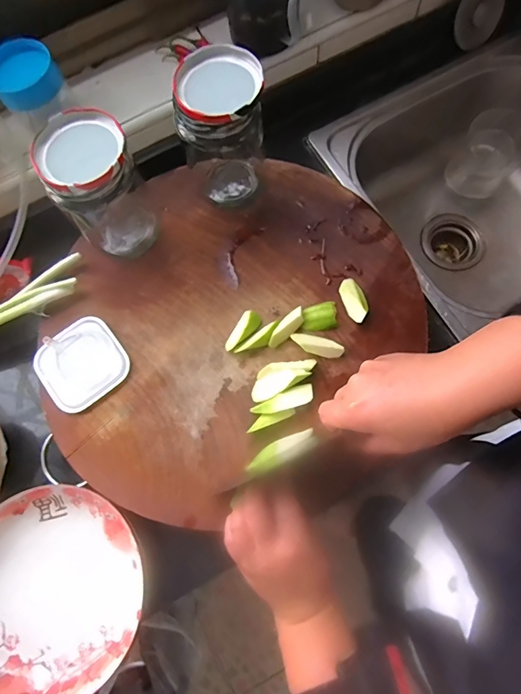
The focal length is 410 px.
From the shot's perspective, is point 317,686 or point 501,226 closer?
point 317,686

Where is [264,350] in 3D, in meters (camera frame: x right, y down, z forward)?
(0.005, 0.003, 0.455)

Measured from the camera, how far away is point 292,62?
0.564 meters

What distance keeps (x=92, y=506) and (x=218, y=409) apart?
176mm

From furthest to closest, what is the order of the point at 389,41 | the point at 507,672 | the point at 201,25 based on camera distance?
the point at 389,41
the point at 201,25
the point at 507,672

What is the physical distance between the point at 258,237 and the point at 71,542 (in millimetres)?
409

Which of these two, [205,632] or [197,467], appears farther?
[205,632]

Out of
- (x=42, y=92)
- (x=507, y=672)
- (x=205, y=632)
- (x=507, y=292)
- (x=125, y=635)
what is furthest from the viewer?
(x=205, y=632)

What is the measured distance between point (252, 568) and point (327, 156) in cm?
53.0

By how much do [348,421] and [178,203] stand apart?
14.29 inches

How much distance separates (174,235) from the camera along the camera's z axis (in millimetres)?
503

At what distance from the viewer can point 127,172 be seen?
409mm

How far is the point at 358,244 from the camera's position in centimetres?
48.5

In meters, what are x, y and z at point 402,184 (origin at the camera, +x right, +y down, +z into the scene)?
(0.265, -0.304, 0.757)

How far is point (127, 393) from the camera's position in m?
0.452

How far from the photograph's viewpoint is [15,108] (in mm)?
458

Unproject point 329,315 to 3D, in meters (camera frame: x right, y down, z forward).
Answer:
(0.077, -0.036, 0.452)

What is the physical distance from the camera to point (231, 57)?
387 mm

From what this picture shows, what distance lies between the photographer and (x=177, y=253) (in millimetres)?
494

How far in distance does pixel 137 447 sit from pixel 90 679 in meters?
0.224

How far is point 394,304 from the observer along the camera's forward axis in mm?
463

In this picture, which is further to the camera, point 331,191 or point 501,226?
point 501,226

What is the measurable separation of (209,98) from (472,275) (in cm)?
54.6
